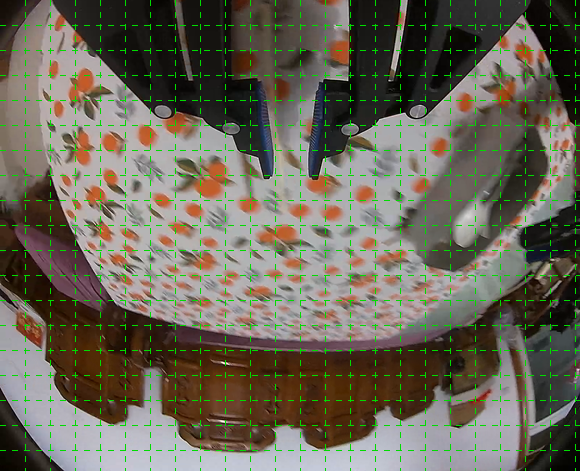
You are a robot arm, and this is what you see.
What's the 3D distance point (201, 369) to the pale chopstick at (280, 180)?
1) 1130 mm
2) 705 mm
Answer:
1)
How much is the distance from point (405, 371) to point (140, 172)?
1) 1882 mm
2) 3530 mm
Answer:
1)
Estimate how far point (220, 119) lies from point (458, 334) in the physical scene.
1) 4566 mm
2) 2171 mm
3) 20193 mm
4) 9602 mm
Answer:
2)
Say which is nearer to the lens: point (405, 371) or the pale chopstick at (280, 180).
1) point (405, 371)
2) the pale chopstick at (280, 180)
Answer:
2)
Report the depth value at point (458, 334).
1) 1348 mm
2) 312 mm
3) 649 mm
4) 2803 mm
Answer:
1)
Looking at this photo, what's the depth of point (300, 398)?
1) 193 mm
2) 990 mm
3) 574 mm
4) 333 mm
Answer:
2)
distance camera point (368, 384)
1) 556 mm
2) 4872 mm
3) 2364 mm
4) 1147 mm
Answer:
4)
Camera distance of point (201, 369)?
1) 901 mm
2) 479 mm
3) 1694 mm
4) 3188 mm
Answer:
1)
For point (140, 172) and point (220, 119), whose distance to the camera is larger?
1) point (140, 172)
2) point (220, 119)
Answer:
1)
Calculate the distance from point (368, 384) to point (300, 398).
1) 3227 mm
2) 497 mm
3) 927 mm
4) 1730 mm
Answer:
2)
